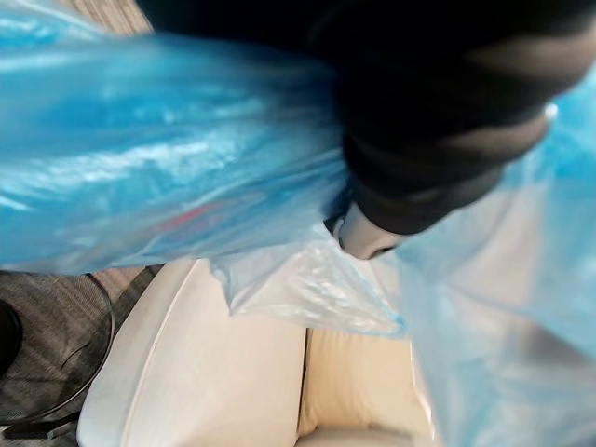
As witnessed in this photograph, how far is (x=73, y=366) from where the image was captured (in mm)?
659

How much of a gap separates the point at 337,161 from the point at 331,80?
31 mm

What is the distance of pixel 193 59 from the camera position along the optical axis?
7.0 centimetres

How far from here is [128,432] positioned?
40.4 centimetres

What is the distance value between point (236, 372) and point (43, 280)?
490 mm

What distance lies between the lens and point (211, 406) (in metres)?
0.495

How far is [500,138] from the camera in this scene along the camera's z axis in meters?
0.073

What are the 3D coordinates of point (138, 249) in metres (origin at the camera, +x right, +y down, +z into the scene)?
(-0.065, 0.007, 0.109)

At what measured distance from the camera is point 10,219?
0.082m

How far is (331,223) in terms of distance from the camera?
152 millimetres

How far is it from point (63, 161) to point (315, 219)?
9.7 centimetres

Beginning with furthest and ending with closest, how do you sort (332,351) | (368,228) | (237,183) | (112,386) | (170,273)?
1. (332,351)
2. (170,273)
3. (112,386)
4. (368,228)
5. (237,183)

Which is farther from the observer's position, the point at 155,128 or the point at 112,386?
the point at 112,386

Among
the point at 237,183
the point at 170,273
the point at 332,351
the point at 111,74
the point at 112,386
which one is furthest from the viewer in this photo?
the point at 332,351

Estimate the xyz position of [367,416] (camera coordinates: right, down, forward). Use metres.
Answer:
(0.168, 0.514, 0.781)

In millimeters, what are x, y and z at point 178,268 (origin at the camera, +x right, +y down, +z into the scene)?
(-272, 79, 594)

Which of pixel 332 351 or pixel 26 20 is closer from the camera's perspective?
pixel 26 20

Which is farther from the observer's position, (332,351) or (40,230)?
(332,351)

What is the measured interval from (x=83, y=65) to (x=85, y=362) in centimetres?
86.5

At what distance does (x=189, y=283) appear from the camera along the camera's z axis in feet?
1.827

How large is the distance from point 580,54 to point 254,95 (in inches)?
3.09

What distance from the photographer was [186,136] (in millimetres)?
86
